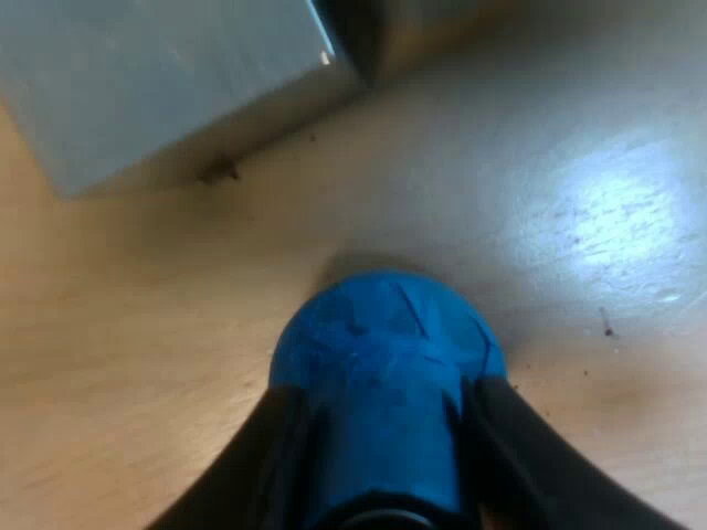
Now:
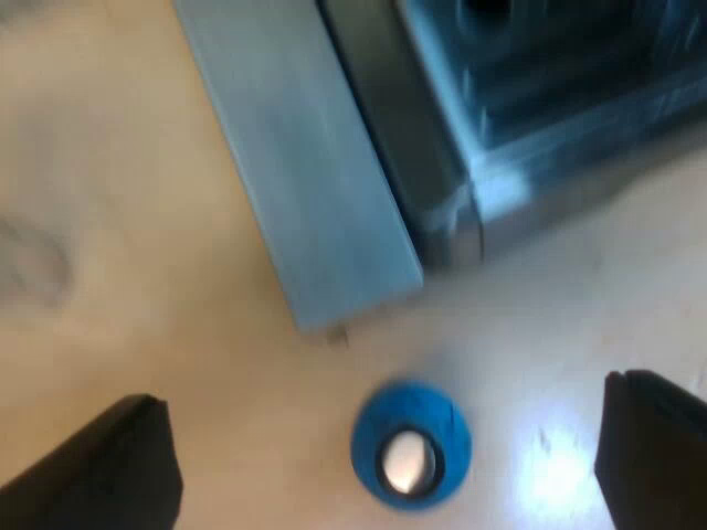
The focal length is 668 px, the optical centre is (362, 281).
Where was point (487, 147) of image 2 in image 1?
out of view
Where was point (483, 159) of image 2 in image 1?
out of view
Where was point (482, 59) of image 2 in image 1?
out of view
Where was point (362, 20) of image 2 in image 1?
out of view
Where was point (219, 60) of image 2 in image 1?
out of view
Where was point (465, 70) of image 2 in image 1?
out of view
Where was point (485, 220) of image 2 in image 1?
out of view
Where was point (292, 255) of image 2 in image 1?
out of view
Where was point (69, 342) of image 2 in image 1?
out of view
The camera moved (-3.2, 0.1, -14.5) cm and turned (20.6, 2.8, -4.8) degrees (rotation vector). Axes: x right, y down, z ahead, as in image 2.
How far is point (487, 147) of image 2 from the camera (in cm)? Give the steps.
In image 1: out of view, so can't triangulate
Estimated depth ≈ 24.3 cm
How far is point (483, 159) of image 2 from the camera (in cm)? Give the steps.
In image 1: out of view, so can't triangulate
Estimated depth ≈ 24.2 cm
